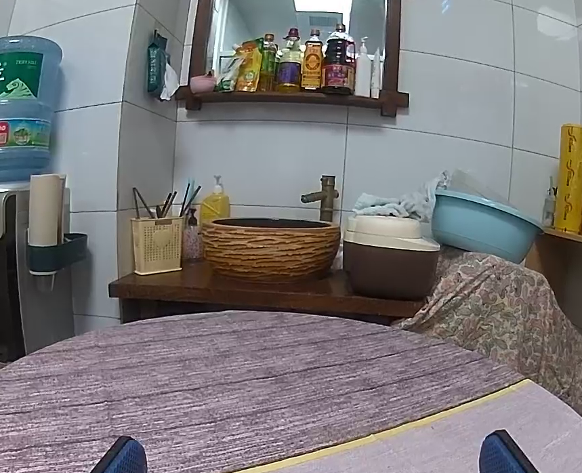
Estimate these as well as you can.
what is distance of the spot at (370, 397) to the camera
About 1.5 ft

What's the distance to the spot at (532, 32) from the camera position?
About 4.1 ft

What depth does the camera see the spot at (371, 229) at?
About 3.0 ft

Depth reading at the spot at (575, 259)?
About 4.0 ft

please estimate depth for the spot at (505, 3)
About 4.1 ft

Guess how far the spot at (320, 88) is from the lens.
About 4.2 ft

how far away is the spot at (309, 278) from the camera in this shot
About 3.5 ft

